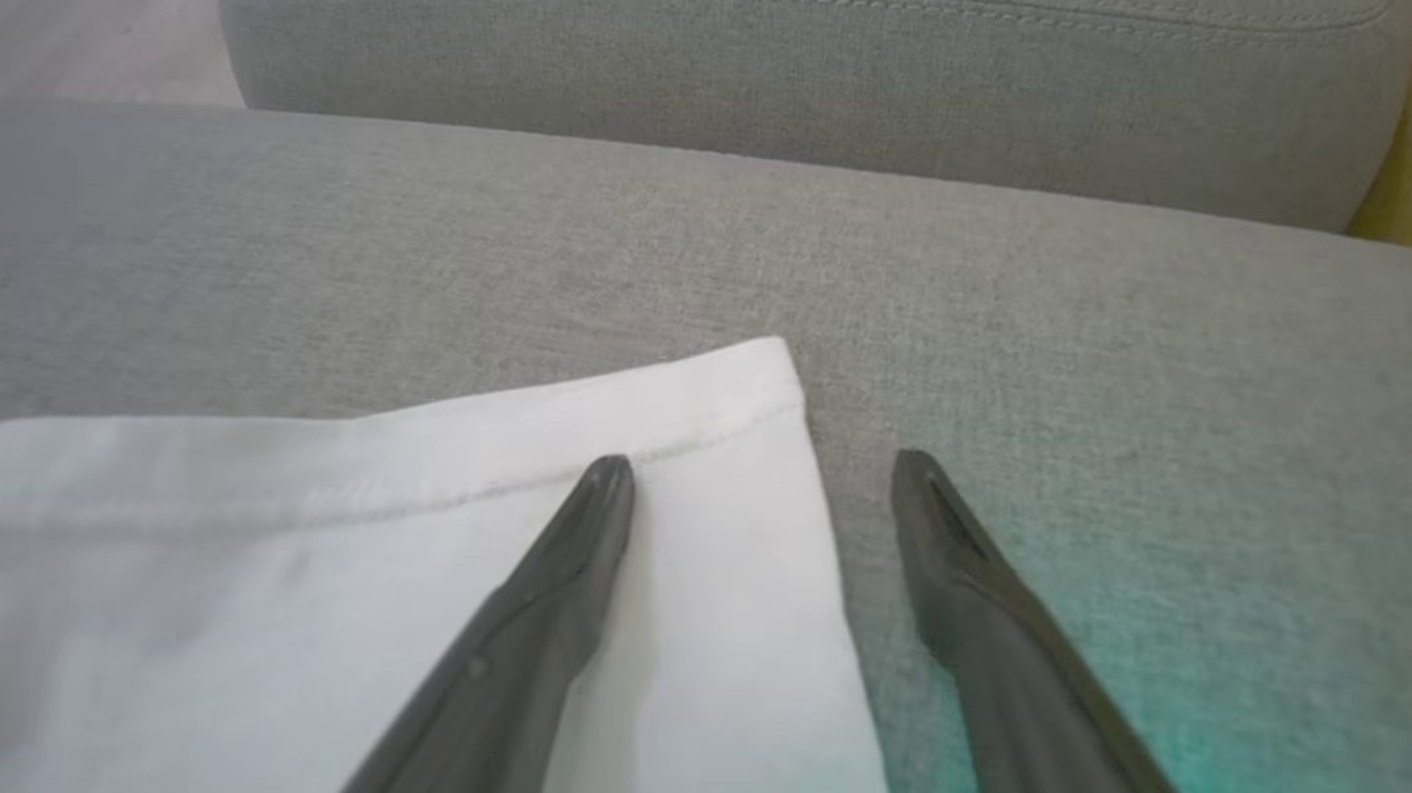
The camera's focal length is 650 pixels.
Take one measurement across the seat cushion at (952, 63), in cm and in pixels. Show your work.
Physical size ~ 51.0 cm
Edge pixels: (233, 63), (1408, 63)
Size in the image = 1408 - 233 = 1175 px
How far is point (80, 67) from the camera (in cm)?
85.9
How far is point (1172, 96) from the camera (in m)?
0.235
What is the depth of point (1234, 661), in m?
0.082
